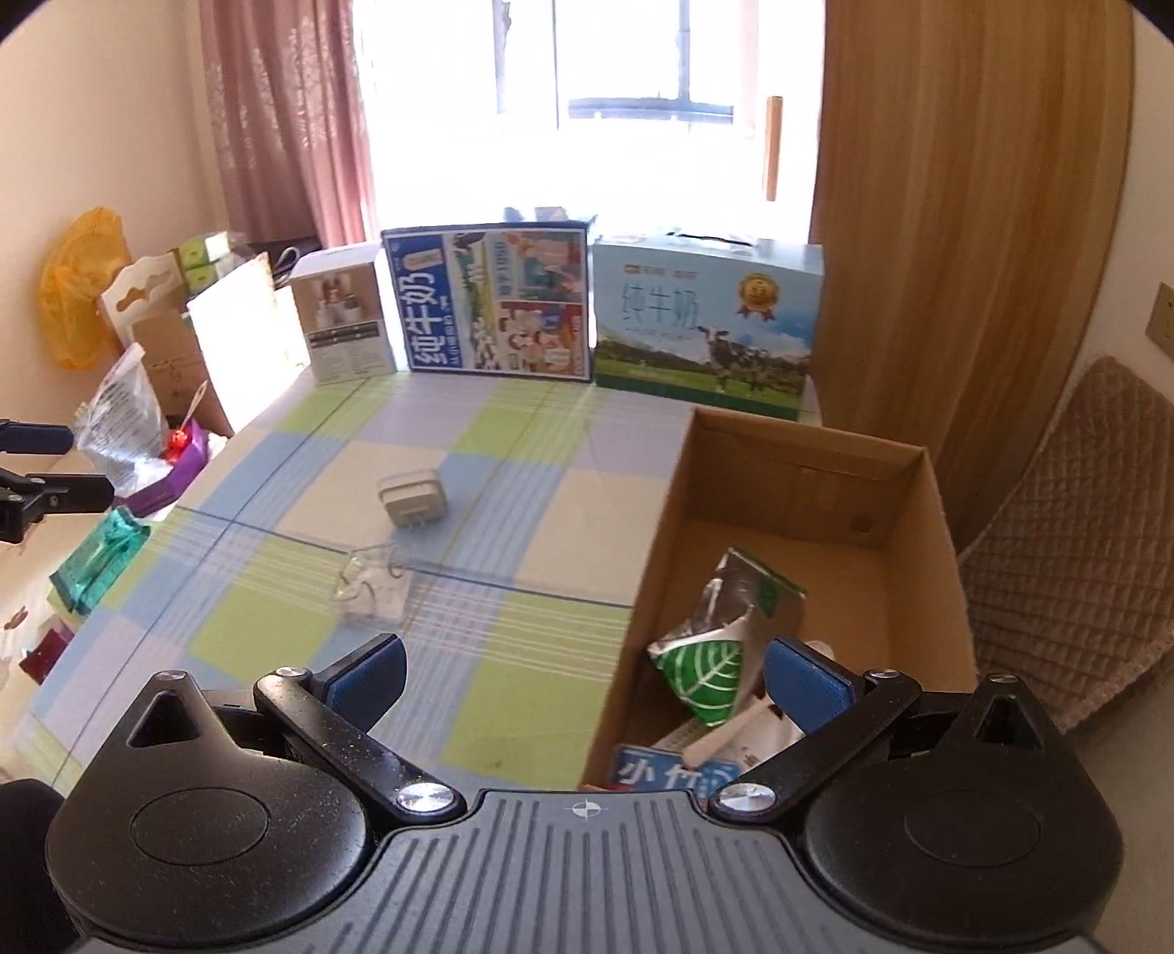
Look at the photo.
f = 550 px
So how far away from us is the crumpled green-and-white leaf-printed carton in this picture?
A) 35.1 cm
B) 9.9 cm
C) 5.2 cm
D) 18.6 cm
A)
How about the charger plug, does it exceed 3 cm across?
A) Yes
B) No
A)
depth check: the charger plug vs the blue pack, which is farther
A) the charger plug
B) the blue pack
A)
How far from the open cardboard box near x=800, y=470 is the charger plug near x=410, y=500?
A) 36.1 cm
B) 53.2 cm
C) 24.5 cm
A)
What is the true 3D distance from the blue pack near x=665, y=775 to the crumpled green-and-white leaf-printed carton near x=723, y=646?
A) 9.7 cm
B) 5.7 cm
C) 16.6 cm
A)
